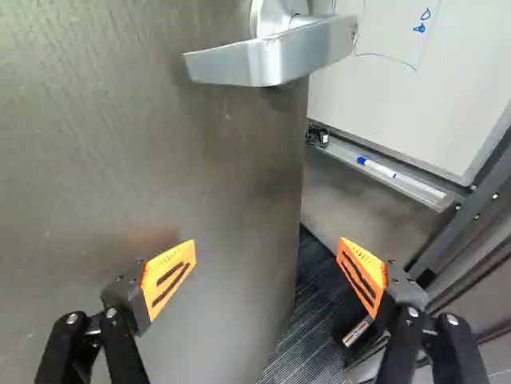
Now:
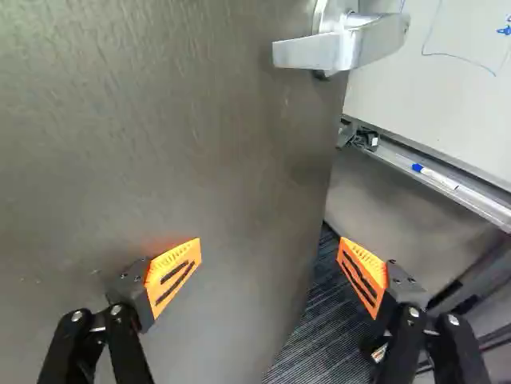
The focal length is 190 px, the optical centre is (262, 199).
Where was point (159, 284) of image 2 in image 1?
moved
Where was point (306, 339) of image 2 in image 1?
[285, 334]
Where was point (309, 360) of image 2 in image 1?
[287, 354]
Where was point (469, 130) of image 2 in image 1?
[400, 123]
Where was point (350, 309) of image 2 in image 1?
[323, 299]
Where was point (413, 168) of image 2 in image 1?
[358, 161]
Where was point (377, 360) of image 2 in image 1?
[347, 344]
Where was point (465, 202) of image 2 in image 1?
[402, 188]
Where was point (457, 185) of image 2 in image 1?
[395, 173]
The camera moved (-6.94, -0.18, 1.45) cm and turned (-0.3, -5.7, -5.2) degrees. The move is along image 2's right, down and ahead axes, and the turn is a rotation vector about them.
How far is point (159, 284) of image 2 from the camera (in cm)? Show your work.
Same point in image 1: it moved, so can't triangulate
Depth ~ 12.9 cm
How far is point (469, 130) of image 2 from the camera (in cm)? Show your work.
Same point in image 1: (400, 123)
Lens distortion: too large to triangulate
Depth ~ 43.6 cm
